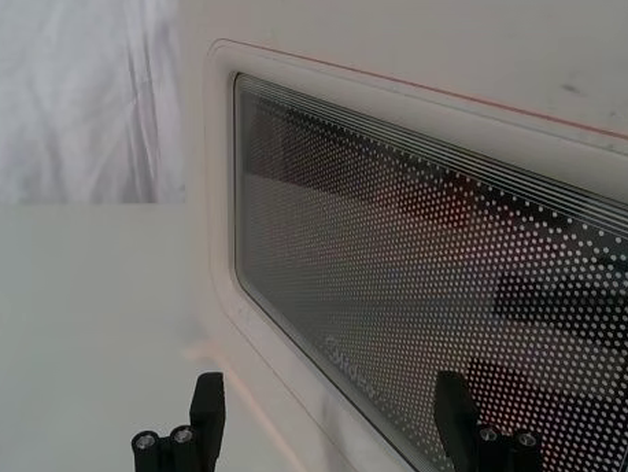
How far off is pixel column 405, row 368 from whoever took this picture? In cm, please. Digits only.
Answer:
21.7
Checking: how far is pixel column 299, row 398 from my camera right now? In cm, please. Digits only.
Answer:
28.4
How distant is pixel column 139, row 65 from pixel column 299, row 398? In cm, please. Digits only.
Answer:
48.6
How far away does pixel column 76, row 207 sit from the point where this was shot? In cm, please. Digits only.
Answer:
60.9
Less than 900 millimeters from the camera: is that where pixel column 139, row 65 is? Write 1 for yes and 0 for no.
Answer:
1
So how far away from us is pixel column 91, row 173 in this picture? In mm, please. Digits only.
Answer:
671
